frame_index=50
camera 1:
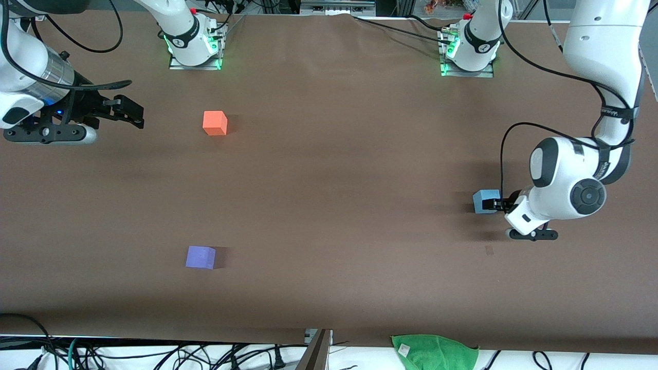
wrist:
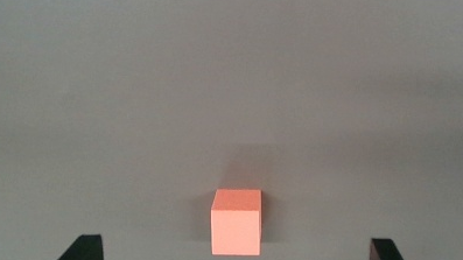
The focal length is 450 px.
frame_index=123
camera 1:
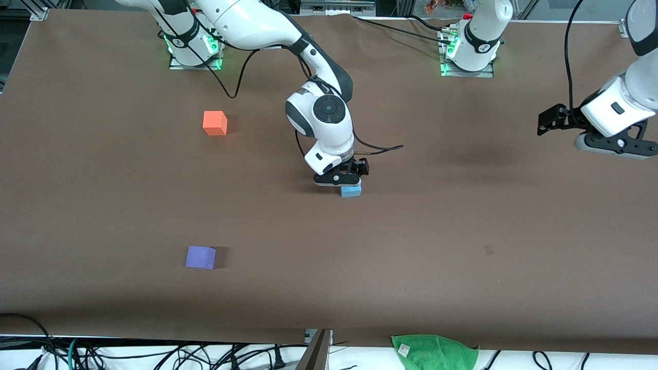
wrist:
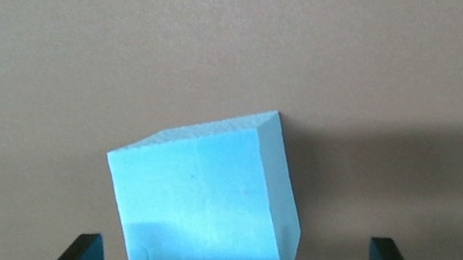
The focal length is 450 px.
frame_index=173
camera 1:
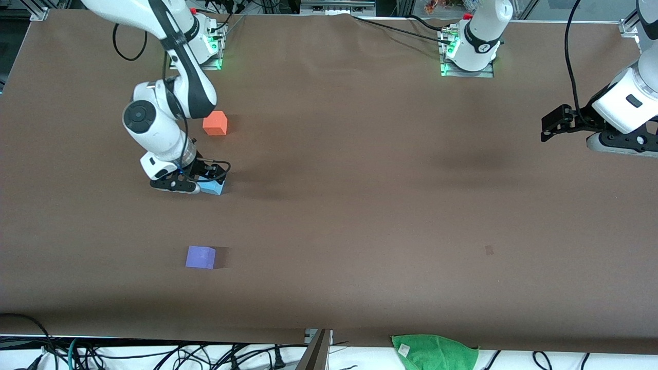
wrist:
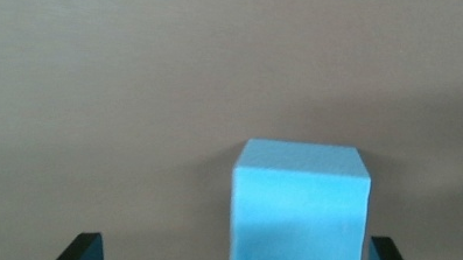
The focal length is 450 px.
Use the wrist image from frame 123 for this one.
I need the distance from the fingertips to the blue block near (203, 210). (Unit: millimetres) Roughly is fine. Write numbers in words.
Twenty-three millimetres

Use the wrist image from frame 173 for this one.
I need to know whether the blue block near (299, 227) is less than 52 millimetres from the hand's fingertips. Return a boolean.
True

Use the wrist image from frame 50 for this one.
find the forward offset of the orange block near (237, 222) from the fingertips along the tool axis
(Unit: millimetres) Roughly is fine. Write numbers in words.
Three hundred eighty-nine millimetres

